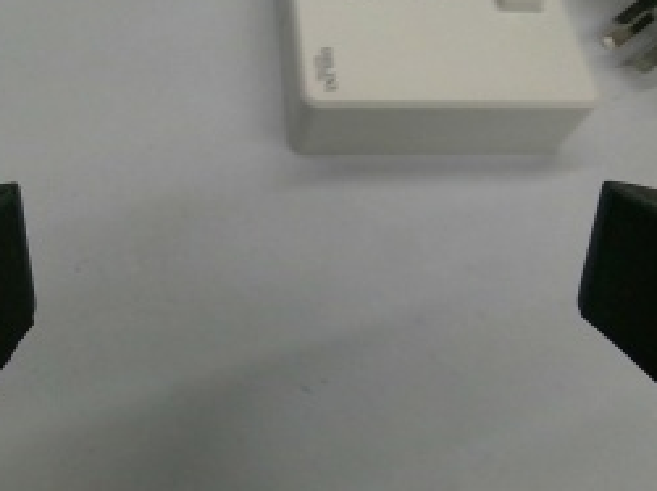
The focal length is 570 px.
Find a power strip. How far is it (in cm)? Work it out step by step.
Position in the image: (437, 61)
Edges: (281, 19), (563, 14)
Apparent size = sqrt((563 - 281)**2 + (19 - 14)**2) = 282 px
Real size ~ 8.5 cm
Depth = focal length * real size / apparent size = 570 * 8.5 / 282 = 17.2 cm
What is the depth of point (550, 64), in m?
0.163
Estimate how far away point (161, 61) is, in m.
0.184
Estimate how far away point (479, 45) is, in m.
0.164
